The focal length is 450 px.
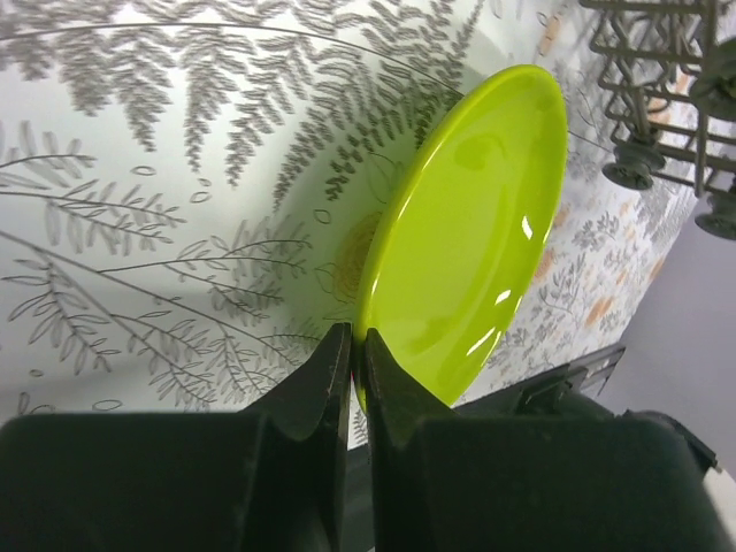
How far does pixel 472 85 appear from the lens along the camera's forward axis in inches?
7.15

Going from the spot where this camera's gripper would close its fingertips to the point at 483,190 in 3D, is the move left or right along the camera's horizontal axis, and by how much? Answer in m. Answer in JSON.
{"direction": "right", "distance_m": 0.057}

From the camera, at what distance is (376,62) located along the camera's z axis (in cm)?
14.4

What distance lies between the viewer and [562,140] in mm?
199

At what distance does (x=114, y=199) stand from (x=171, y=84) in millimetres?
31

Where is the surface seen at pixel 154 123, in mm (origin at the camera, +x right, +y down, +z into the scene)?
(-49, -38, 108)

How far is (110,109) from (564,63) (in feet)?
0.692

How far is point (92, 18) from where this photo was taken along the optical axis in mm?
91

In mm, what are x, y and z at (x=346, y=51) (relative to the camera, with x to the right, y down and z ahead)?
(-4, -69, 135)

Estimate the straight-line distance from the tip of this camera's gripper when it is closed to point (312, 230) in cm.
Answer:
3.9

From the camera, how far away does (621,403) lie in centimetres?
73.7

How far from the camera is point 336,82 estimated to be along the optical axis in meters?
0.137

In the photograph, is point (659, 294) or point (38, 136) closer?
point (38, 136)

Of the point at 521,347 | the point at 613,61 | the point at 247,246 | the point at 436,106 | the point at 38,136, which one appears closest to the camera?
the point at 38,136

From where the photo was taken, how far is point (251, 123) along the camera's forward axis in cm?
12.5

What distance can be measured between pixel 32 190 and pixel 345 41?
0.092 meters

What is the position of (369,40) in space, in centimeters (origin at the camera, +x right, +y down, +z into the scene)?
(0.3, -7.4, 13.9)

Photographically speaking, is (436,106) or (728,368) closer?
(436,106)

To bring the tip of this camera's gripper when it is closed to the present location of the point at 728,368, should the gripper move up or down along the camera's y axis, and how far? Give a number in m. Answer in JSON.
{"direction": "down", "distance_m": 0.108}

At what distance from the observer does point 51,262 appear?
106 mm

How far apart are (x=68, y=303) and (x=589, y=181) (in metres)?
0.318

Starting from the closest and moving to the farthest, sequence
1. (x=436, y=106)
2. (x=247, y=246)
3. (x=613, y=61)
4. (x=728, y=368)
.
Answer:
(x=247, y=246), (x=436, y=106), (x=613, y=61), (x=728, y=368)

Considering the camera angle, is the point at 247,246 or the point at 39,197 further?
the point at 247,246

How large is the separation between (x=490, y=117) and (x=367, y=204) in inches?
2.31

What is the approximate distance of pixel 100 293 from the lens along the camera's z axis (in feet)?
0.385

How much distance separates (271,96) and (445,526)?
119mm

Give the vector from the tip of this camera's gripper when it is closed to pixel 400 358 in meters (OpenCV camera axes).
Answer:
(0.021, 0.018, 0.059)
